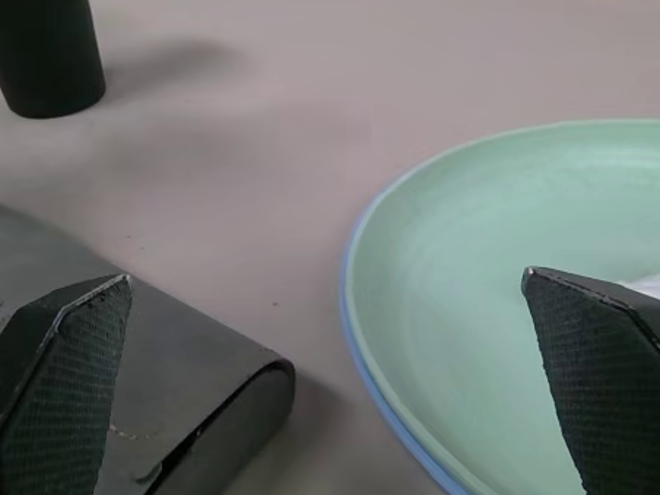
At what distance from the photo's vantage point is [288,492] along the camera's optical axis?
0.147m

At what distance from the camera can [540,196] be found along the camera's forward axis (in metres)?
0.237

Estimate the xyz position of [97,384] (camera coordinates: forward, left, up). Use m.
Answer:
(0.082, 0.035, -0.020)

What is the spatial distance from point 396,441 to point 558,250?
98mm

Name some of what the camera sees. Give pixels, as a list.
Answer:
- black cup (38,15)

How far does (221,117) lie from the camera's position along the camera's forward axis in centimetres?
32.6

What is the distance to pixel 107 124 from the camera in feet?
1.062

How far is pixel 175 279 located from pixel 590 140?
0.179m

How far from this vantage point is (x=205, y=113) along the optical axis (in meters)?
0.330

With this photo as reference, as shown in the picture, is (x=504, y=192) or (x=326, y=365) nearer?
(x=326, y=365)

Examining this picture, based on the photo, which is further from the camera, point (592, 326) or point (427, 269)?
point (427, 269)

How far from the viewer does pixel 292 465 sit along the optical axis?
0.154 m

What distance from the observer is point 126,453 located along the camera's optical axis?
0.122 m

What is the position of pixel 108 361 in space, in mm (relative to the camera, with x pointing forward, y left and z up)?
(88, 35, -18)

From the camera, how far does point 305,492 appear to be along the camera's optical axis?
5.79 inches

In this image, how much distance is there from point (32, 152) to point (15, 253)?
142 mm

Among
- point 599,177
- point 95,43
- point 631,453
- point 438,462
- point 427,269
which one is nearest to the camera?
point 631,453

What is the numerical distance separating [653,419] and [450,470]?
0.053 metres
